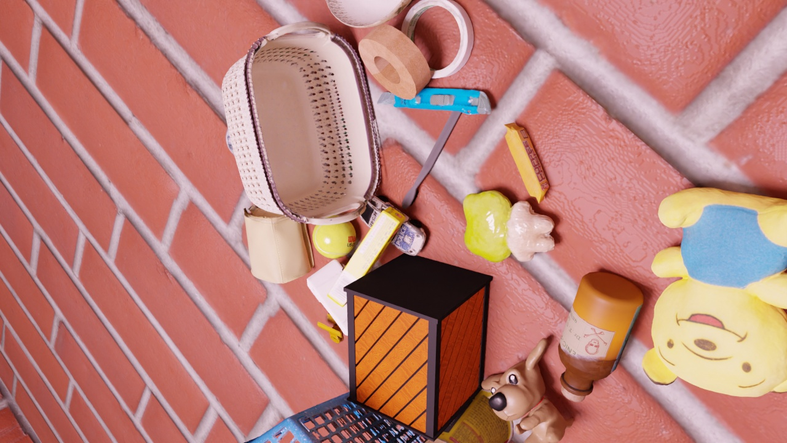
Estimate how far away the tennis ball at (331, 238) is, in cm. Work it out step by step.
Edge pixels: (312, 240), (356, 240)
Actual size: about 6.7 cm
Apparent size = 356 - 312 = 44 px
Focal length: about 560 px
Depth = focal length * actual size / apparent size = 560 * 6.7 / 44 = 85.3 cm
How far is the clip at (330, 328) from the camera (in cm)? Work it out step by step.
Edge pixels: (318, 321), (337, 343)
Actual size: about 4.9 cm
Apparent size = sqrt((337 - 318)^2 + (343 - 321)^2) = 29 px
Depth = focal length * actual size / apparent size = 560 * 4.9 / 29 = 94.6 cm
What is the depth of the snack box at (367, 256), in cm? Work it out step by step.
Edge pixels: (398, 210), (331, 300)
Actual size: about 15.2 cm
Apparent size = sqrt((398 - 331)^2 + (300 - 210)^2) = 112 px
Depth = focal length * actual size / apparent size = 560 * 15.2 / 112 = 76.0 cm
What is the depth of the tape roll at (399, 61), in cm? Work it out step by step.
Edge pixels: (368, 33), (422, 89)
Actual size: about 9.5 cm
Apparent size = sqrt((422 - 368)^2 + (89 - 33)^2) = 78 px
Depth = focal length * actual size / apparent size = 560 * 9.5 / 78 = 68.2 cm
